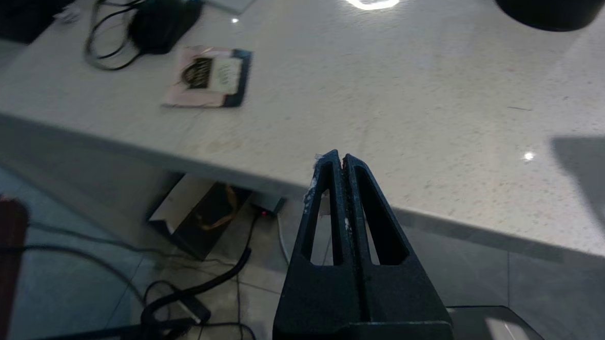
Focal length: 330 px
(1) What's the depth to point (x=523, y=85)? Use a full sentence.
Solution: Point (x=523, y=85) is at a depth of 376 mm.
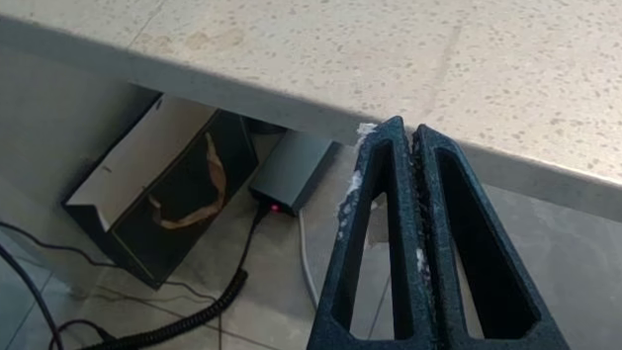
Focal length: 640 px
(2) What's the depth to point (x=451, y=113)? Use a full sentence.
Solution: Point (x=451, y=113) is at a depth of 359 mm.
